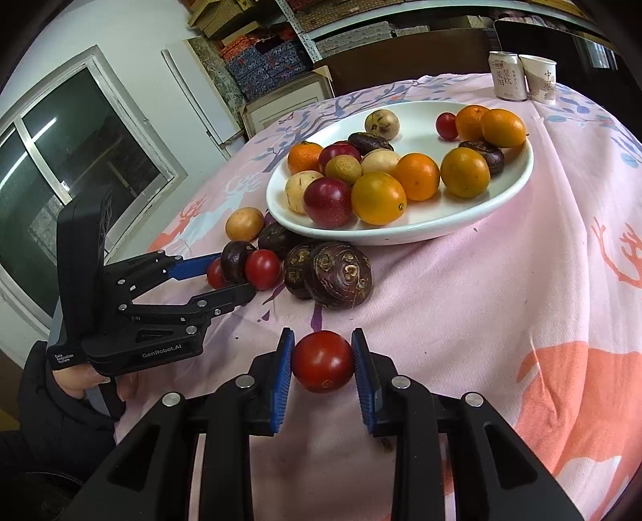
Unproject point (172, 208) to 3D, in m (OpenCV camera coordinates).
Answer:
(-0.823, -0.358, 1.144)

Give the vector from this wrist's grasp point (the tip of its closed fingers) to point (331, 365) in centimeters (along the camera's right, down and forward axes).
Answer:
(0.3, 0.3, -2.9)

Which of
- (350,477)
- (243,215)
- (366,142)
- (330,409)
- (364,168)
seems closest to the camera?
(350,477)

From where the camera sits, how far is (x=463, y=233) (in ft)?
0.487

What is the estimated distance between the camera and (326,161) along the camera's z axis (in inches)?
8.27

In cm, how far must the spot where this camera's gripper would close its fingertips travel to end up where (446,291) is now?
7.5

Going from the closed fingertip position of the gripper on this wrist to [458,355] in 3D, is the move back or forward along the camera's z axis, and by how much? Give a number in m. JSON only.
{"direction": "back", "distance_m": 0.026}

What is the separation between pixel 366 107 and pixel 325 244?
44.2cm

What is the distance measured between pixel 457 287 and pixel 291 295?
0.114 metres

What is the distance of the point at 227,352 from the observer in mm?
170

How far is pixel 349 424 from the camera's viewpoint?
4.08 inches

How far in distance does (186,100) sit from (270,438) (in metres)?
1.645

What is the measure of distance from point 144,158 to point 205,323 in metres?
1.456

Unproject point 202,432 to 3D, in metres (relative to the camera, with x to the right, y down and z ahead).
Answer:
(-0.040, 0.053, 0.062)

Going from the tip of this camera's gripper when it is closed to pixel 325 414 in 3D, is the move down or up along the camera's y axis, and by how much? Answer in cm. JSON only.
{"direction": "down", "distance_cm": 3.6}

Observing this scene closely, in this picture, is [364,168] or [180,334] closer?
[180,334]

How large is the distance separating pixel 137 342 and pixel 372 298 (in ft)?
0.484

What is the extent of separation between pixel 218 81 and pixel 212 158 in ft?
1.873

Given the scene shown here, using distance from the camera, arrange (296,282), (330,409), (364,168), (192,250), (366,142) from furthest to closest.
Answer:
1. (192,250)
2. (366,142)
3. (364,168)
4. (296,282)
5. (330,409)

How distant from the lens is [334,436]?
102 millimetres

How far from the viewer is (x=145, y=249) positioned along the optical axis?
3.339ft

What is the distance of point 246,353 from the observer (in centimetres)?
16.1

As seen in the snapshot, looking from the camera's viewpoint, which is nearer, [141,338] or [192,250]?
[141,338]

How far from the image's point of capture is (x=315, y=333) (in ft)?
0.368

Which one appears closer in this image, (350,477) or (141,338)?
(350,477)

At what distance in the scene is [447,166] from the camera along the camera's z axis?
145mm

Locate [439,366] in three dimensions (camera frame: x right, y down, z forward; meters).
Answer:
(0.056, 0.045, 0.104)
